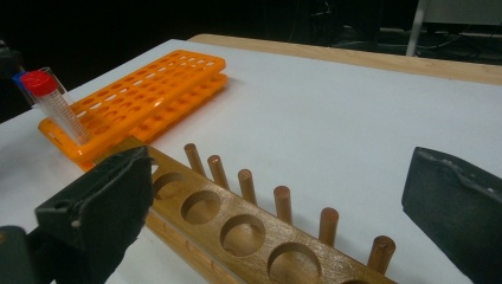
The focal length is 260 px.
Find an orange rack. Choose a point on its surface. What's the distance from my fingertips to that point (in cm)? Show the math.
Where the fingertips would meet: at (270, 161), depth: about 11.2 cm
Orange rack: at (141, 103), depth: about 32.8 cm
Ahead = object depth - fingertip depth = 32.8 - 11.2 = 21.6 cm
Right of the fingertips: about -14.8 cm
Down from the fingertips: about -5.8 cm
Total distance = sqrt(ahead^2 + right^2 + down^2) = sqrt(21.6^2 + (-14.8)^2 + (-5.8)^2) = 26.8 cm
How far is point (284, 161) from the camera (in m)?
0.278
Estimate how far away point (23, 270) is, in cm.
4.7
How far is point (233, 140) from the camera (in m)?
0.317
